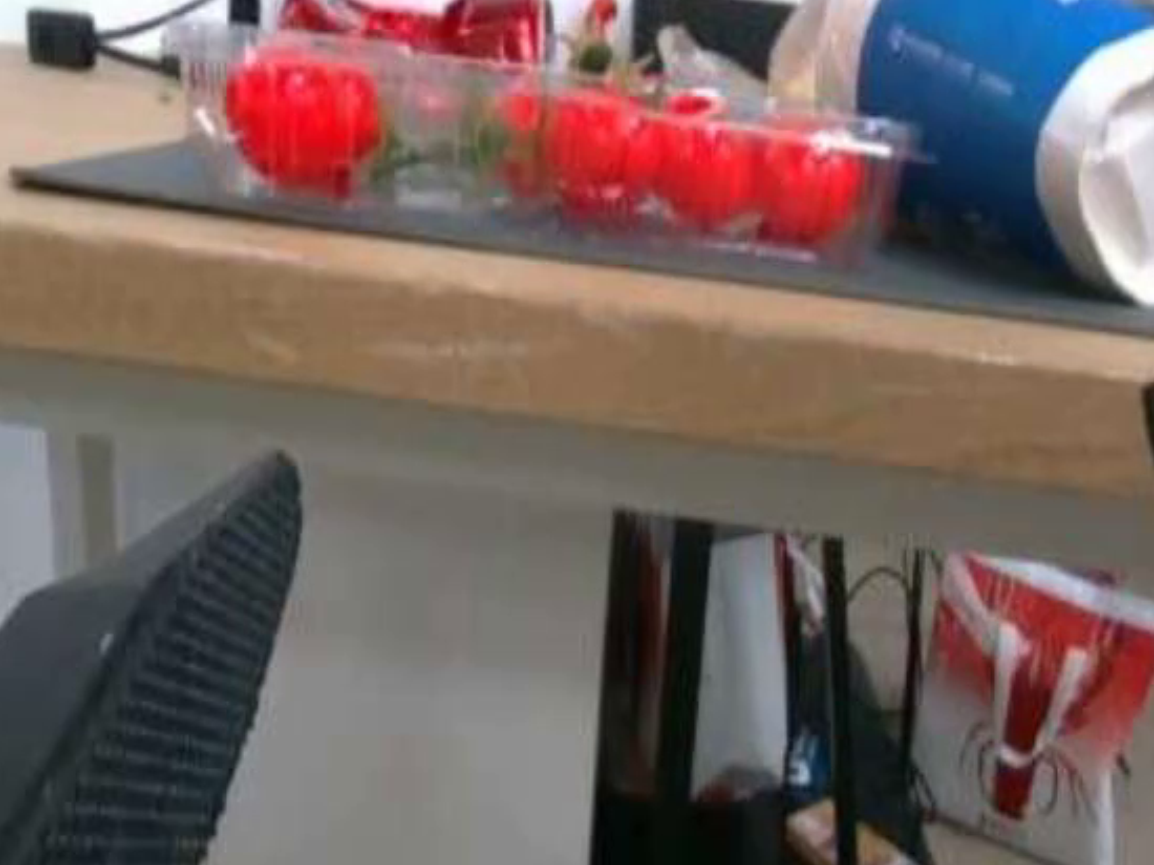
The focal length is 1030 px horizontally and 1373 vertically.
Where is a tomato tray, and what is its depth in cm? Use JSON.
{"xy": [296, 114], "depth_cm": 24.1}
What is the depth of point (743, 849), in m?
1.215
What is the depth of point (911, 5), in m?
0.311
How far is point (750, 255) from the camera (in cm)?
26.5
